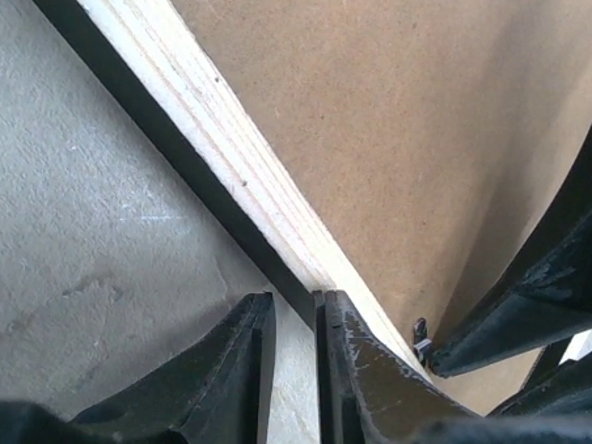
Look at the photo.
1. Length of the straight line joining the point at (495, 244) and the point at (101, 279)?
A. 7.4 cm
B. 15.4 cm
B.
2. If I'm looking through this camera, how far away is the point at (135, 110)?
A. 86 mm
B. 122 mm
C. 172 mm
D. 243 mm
B.
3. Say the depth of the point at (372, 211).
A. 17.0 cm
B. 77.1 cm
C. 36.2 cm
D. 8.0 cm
A.
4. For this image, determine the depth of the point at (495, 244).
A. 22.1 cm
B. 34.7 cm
A.
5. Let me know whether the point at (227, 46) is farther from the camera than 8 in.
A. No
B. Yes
A.
